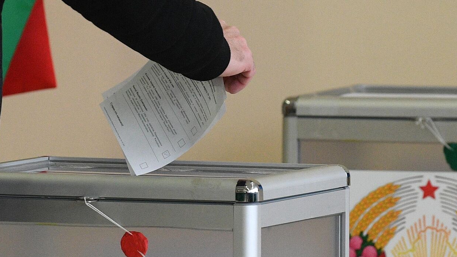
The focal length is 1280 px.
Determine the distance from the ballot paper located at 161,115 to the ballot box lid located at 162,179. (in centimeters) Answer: approx. 16.1 cm
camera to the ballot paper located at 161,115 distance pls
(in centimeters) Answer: approx. 199.5 cm
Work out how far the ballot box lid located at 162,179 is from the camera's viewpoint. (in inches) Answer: approx. 73.5 in
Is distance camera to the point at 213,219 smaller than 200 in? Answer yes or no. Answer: yes
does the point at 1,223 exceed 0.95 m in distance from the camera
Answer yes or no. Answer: yes
